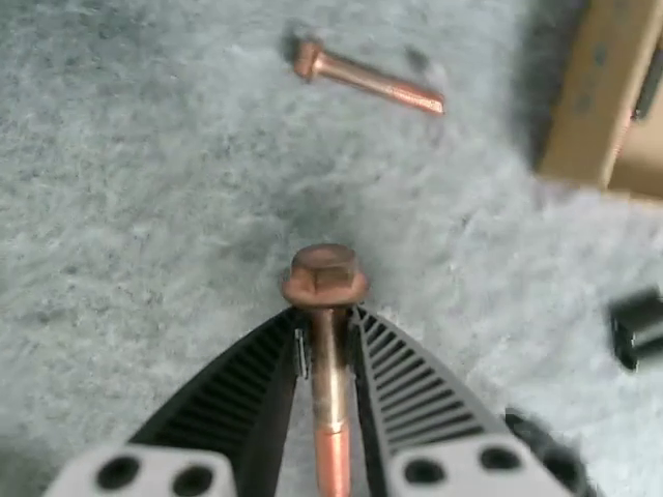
the camera and the box wall @ (591, 93) less than 400 millimetres apart? Write 1 for yes and 0 for no. Answer: 1
In this picture, how far from the camera is the loose bolt @ (366, 79) (millimeters)? Roughly is fine. Number only. Answer: 219
Measure the straight-line distance from the box wall @ (591, 93) to the spot at pixel (5, 432). Measure in millimeters. Roughly is fine. Number only. Answer: 342
Between the spot at pixel (5, 432) and the spot at pixel (466, 411), what's closest to the camera? Answer: spot at pixel (466, 411)
Roughly how far is the spot at pixel (32, 198) from the loose bolt @ (366, 79) in the actual scene (millimeters)? Roughly is fine. Number only. Answer: 166
What's the camera's distance to the spot at pixel (94, 422) (millimeters)? Roughly is fine. Number only. Answer: 251
What is the Euclidean distance between the spot at pixel (508, 272) and the spot at pixel (575, 145) (millimeters)? Roughly is fine. Number only. Answer: 73
